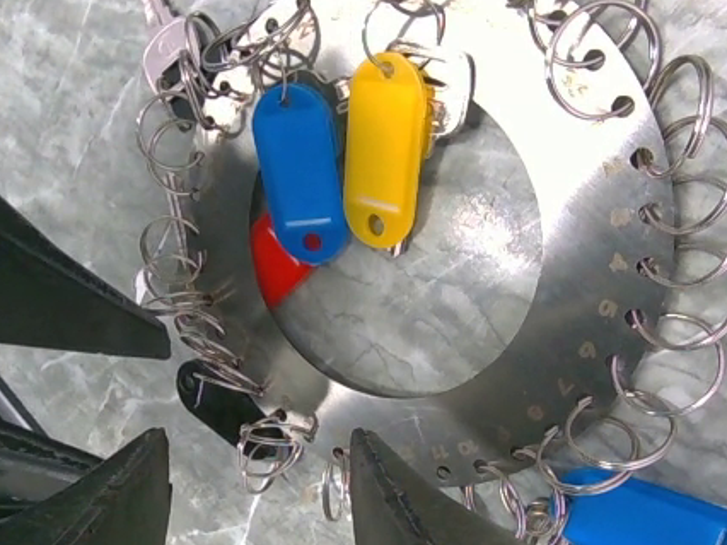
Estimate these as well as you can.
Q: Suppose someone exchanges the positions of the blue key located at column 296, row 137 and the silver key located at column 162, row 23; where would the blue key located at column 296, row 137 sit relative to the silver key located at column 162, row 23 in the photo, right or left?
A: left
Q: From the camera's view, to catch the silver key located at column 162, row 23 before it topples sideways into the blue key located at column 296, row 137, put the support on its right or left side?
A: right
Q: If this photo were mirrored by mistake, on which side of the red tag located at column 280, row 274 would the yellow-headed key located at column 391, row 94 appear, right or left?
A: left
